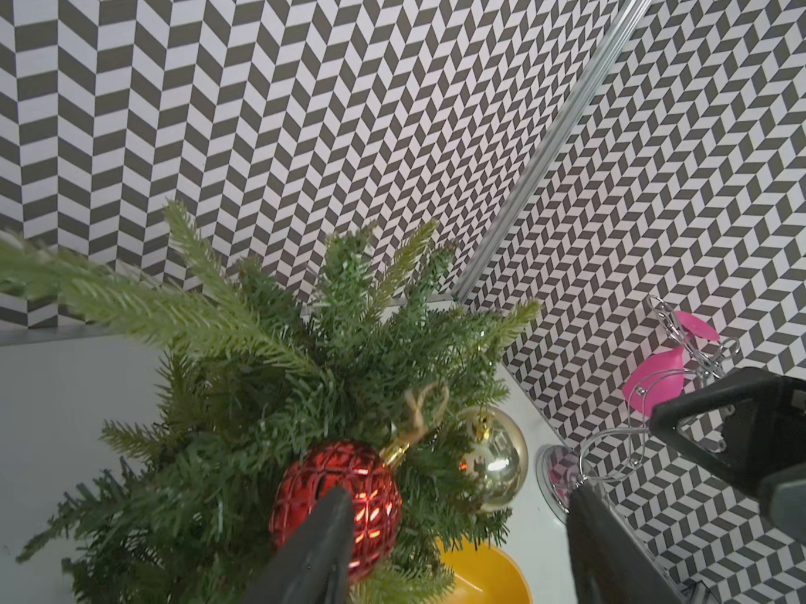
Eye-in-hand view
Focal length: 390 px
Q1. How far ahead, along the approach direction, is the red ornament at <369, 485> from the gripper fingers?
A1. About 4.3 cm

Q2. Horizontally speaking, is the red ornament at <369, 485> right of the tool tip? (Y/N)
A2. N

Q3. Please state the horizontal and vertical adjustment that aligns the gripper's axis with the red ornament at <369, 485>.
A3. 2.4 cm left, 6.0 cm down

